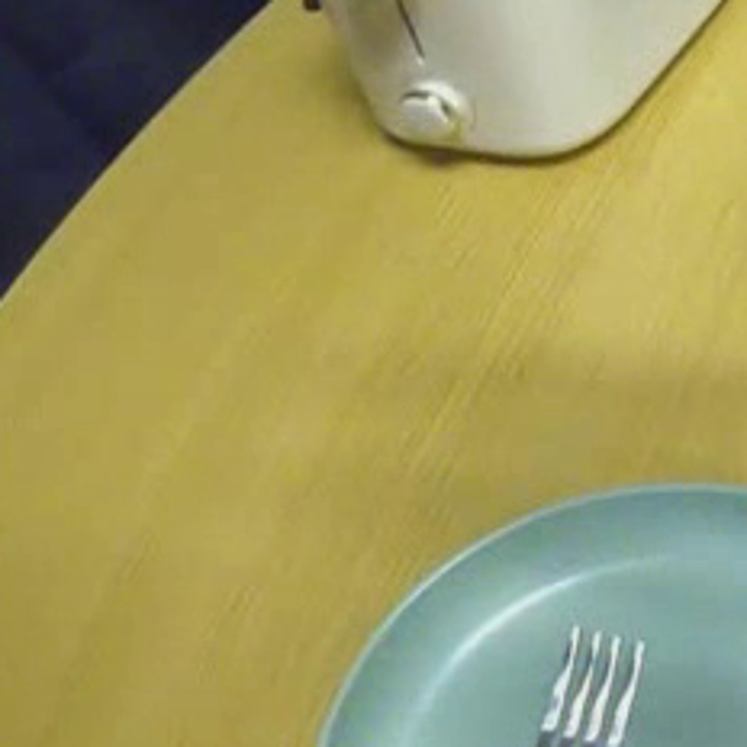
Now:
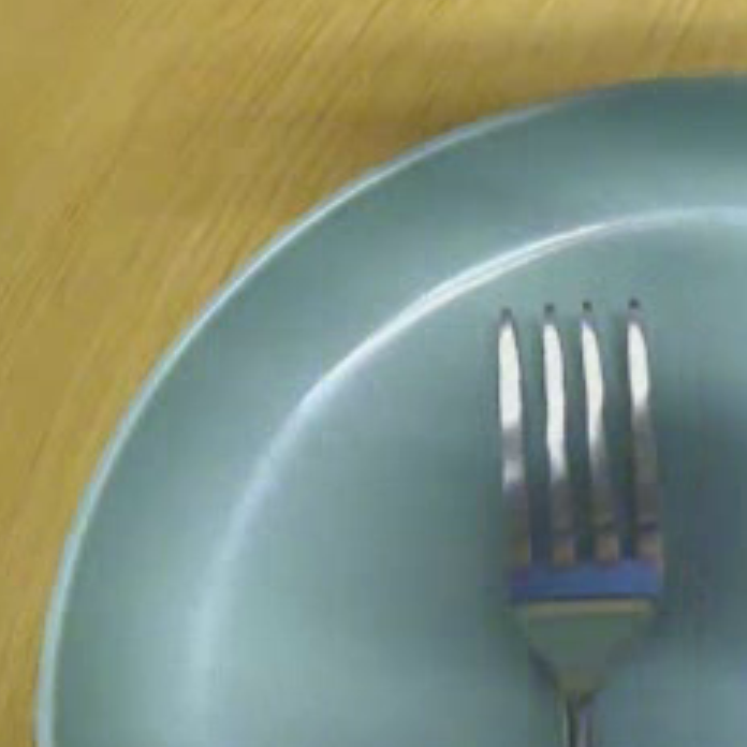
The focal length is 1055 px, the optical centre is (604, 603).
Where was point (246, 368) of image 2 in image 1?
[415, 640]
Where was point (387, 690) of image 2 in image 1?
out of view
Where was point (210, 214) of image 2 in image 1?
[380, 527]
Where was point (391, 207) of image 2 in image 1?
[495, 555]
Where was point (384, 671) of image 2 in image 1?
out of view
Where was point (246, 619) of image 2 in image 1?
out of view
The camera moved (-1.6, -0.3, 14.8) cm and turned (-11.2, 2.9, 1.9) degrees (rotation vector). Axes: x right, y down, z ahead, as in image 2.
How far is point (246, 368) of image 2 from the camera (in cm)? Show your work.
Match in image 1: (415, 640)
Lens distortion: too large to triangulate
Depth by eye ≈ 15.9 cm
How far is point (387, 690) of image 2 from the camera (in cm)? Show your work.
Match in image 1: out of view, so can't triangulate
Depth by eye ≈ 16.1 cm
